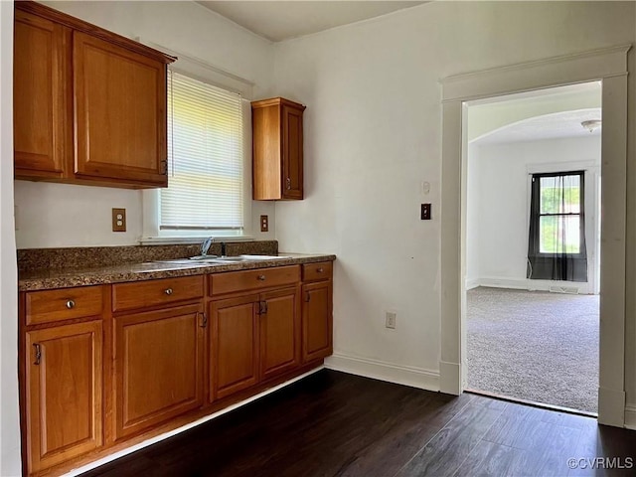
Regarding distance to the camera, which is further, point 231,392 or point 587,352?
point 587,352

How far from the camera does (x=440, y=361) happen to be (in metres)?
3.22

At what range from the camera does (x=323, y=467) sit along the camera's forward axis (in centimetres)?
219

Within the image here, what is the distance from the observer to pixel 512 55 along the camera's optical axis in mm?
2938

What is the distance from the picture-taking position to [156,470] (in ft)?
7.06

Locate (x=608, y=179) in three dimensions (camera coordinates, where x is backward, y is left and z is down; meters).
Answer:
(-2.65, -1.65, -0.33)

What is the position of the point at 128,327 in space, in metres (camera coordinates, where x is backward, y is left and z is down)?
(-2.23, 0.90, 0.42)

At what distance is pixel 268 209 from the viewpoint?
3.98 m

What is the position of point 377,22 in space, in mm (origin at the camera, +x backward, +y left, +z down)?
(-3457, -437, -1597)

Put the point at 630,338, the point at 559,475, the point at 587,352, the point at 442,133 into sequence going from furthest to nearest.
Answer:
1. the point at 587,352
2. the point at 442,133
3. the point at 630,338
4. the point at 559,475

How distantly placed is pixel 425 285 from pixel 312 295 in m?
0.83

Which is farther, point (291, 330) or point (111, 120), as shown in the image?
point (291, 330)

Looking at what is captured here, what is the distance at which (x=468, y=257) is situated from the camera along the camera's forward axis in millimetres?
8328

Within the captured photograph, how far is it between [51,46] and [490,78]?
249 cm

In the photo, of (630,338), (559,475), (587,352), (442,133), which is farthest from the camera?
(587,352)

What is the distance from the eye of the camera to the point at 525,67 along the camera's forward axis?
2881 millimetres

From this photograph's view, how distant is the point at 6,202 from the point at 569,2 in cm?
310

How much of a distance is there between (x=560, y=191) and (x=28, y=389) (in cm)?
817

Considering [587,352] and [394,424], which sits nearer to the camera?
[394,424]

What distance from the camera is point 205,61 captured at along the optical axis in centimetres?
335

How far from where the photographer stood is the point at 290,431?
101 inches

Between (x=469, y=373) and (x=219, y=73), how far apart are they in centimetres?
293

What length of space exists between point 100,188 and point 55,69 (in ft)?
2.34
